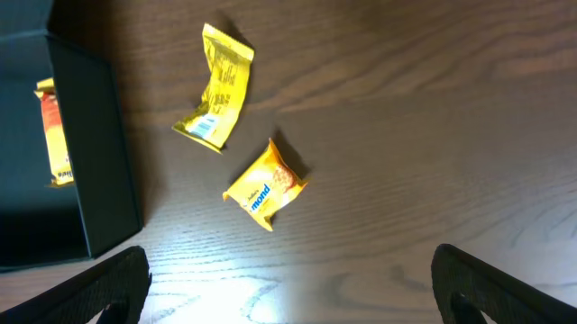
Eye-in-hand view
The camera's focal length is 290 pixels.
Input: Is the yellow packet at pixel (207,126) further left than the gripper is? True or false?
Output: true
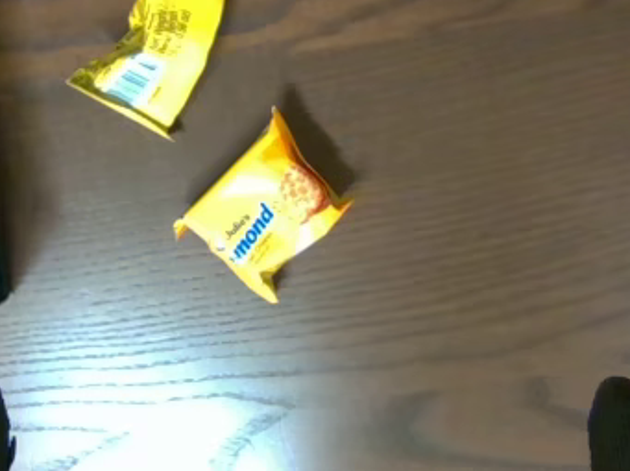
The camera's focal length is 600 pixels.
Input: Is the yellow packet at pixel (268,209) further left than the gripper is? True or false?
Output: true
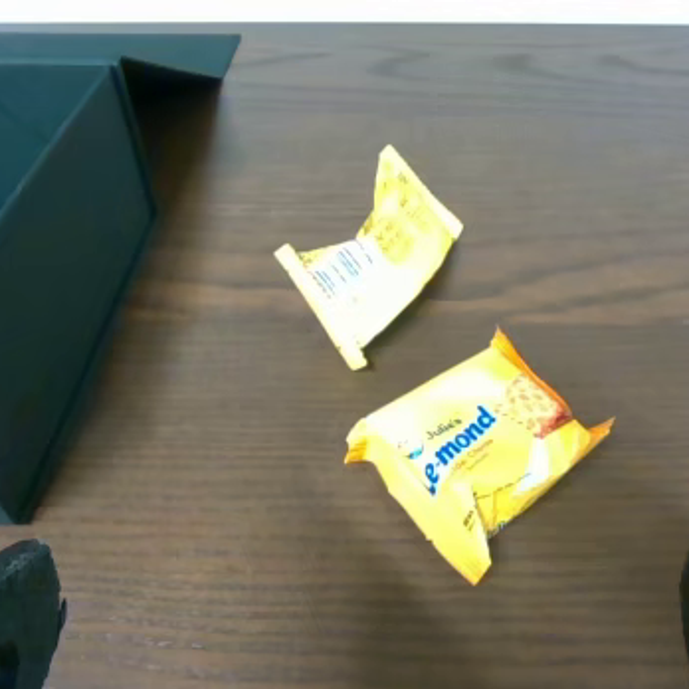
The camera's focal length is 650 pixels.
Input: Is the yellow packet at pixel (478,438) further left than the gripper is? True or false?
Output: false
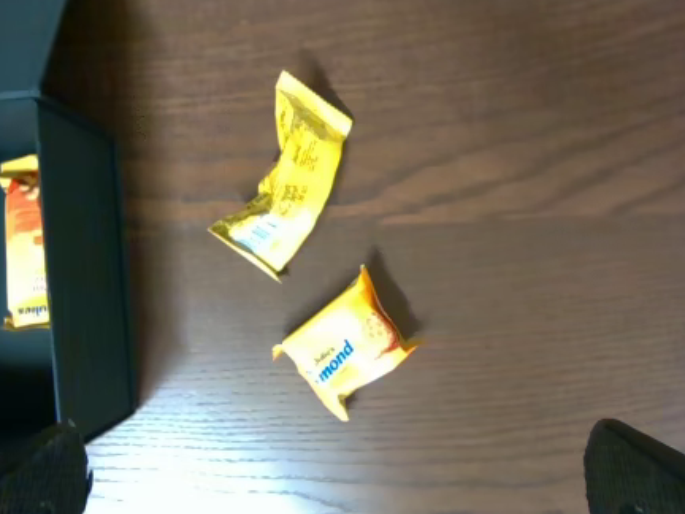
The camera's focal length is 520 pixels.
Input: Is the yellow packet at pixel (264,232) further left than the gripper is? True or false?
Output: true
